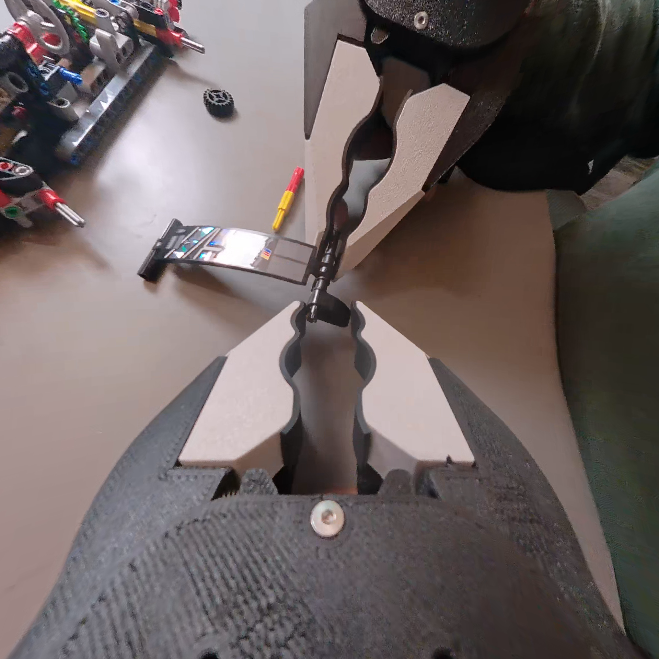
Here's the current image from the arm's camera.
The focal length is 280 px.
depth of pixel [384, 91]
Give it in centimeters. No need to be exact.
Roughly 14 centimeters.
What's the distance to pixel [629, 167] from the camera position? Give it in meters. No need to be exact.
Roughly 1.36 meters.
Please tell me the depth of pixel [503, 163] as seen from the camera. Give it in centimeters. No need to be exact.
Roughly 24 centimeters.
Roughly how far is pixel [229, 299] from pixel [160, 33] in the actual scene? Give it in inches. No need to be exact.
Roughly 8 inches.
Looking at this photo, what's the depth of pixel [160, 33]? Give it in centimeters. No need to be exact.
Roughly 19 centimeters.
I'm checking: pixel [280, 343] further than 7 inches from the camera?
Nope.
